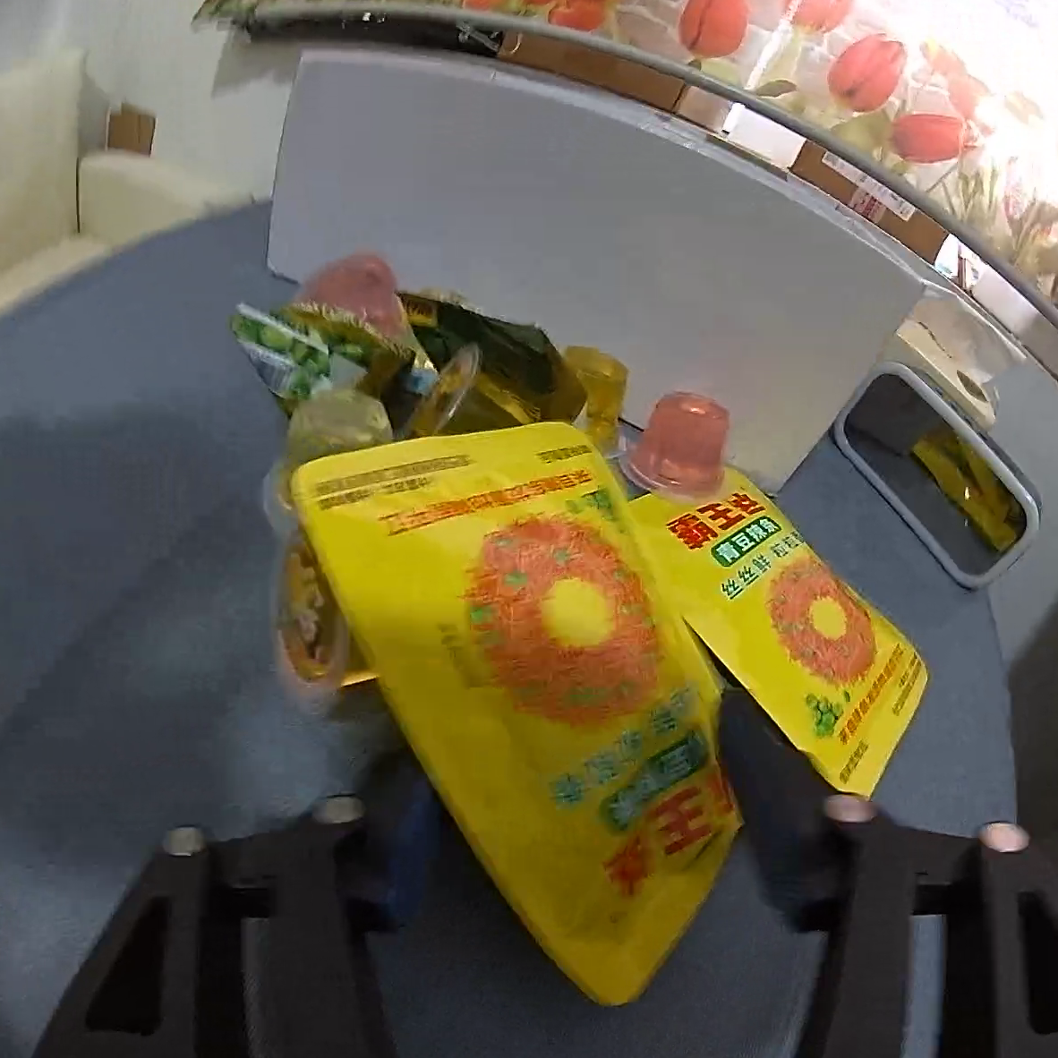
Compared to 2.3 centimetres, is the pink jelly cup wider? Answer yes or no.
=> yes
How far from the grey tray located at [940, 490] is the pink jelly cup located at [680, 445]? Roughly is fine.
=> The real-world distance between the pink jelly cup and the grey tray is approximately 26 centimetres.
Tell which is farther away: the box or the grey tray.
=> Given the box and the grey tray, the farther one from the lens is the grey tray.
